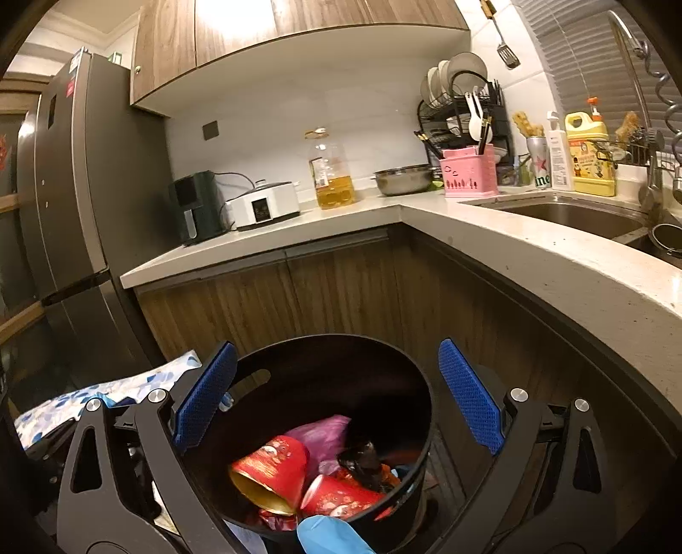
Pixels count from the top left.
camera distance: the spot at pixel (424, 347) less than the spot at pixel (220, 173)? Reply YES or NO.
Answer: YES
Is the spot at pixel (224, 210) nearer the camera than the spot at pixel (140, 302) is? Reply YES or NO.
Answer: NO
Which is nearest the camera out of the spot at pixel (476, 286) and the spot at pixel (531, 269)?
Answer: the spot at pixel (531, 269)
